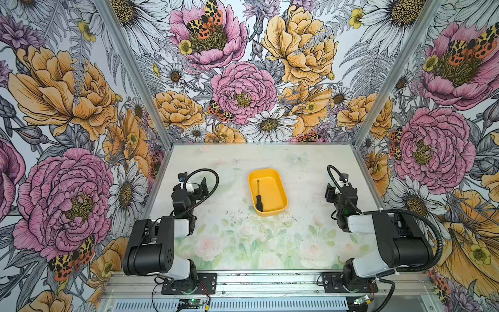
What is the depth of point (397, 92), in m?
0.93
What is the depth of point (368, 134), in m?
1.17
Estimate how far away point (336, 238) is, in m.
0.87
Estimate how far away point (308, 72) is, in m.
0.94
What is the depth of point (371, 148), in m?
1.14
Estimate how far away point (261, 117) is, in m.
1.13
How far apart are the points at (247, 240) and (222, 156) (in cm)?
50.9
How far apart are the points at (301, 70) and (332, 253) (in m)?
0.83
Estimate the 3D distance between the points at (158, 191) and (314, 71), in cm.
97.6
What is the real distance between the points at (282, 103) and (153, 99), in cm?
68.1
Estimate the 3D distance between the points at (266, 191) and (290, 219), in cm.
18.3
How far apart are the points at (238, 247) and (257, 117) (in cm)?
68.7
